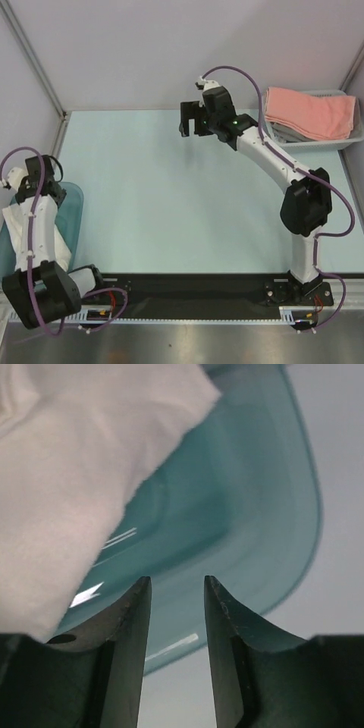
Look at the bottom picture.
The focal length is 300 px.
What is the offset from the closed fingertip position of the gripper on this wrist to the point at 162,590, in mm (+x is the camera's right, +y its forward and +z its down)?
(-16, 132, 23)

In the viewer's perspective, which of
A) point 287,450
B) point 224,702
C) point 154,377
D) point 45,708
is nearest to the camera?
point 45,708

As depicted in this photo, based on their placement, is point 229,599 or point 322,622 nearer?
point 229,599

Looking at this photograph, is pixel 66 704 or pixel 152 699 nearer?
pixel 66 704

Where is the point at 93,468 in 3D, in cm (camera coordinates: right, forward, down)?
(-6.8, 22.8, -5.9)

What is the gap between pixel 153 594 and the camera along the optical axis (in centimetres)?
28.1

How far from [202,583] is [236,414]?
15.7 centimetres

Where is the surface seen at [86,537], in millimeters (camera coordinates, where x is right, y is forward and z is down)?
(-79, 243, -6)

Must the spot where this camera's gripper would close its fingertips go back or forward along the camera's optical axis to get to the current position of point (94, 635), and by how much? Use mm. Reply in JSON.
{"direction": "back", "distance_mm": 73}

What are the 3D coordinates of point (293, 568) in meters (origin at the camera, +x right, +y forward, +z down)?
(0.111, 0.297, 0.023)

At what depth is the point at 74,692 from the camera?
0.054 m

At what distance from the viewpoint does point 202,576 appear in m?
0.285

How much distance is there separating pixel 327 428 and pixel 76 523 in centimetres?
24.1

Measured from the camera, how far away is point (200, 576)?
0.285 meters

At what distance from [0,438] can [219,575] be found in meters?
0.214

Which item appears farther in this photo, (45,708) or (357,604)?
(357,604)

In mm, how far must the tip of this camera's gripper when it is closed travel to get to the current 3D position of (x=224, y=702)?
66

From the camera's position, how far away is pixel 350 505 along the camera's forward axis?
293 mm

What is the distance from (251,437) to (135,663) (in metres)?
0.227

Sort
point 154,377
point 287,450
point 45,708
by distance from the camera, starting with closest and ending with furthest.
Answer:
1. point 45,708
2. point 154,377
3. point 287,450

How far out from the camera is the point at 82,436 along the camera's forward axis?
21.9cm

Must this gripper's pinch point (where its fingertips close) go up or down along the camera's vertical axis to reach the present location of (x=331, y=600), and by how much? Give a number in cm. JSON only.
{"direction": "down", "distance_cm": 3.8}

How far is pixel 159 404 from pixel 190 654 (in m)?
0.232

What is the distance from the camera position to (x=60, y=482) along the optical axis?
226mm

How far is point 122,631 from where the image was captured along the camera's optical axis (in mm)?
82

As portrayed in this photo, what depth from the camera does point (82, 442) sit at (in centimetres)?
21.9

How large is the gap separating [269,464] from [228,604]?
0.203m
